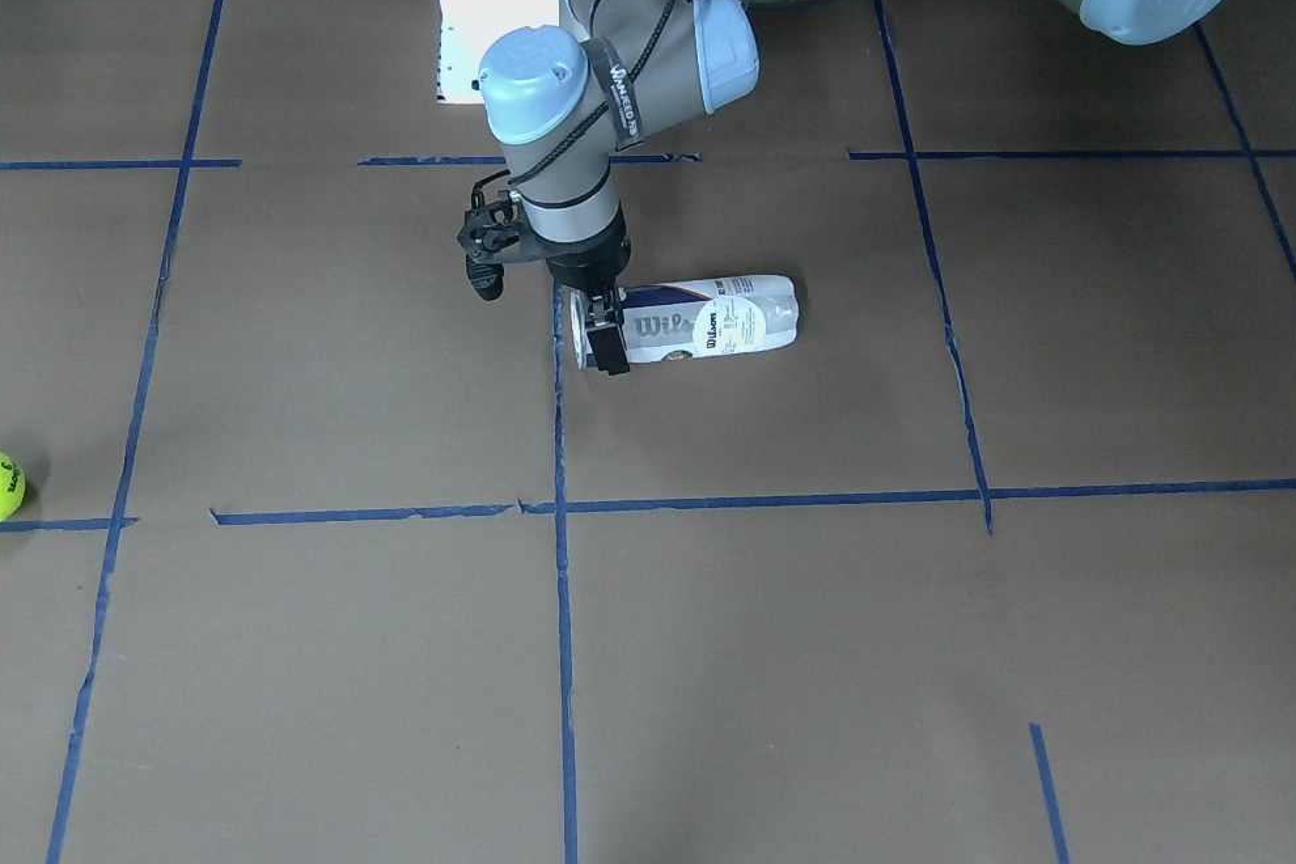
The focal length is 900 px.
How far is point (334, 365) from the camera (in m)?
0.883
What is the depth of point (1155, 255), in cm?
97.9
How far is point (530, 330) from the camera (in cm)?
91.0
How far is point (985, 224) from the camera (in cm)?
98.4
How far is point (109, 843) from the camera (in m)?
0.706
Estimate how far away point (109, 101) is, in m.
0.998
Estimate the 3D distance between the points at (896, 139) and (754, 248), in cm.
22.5
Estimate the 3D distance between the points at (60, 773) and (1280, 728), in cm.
102.0
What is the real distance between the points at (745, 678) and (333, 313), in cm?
53.0
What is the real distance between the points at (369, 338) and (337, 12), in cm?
44.2
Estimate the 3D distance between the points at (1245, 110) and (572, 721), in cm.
104.0
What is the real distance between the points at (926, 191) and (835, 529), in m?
0.413
